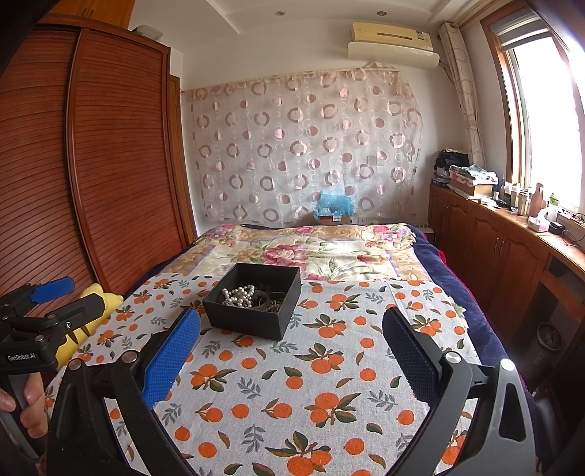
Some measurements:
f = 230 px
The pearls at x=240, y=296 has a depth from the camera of 38 cm.
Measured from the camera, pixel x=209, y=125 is 194 cm away.
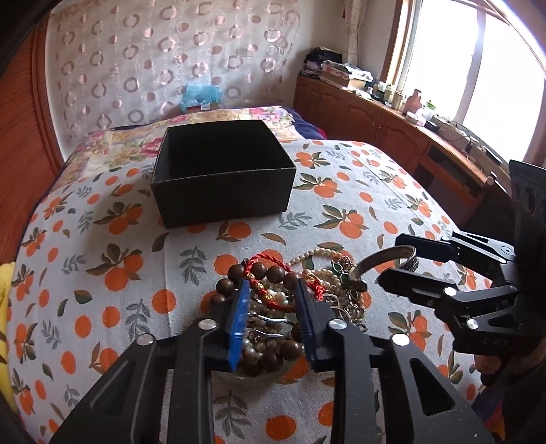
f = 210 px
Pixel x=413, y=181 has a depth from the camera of 33 cm.
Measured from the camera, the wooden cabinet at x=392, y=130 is 109 cm away.
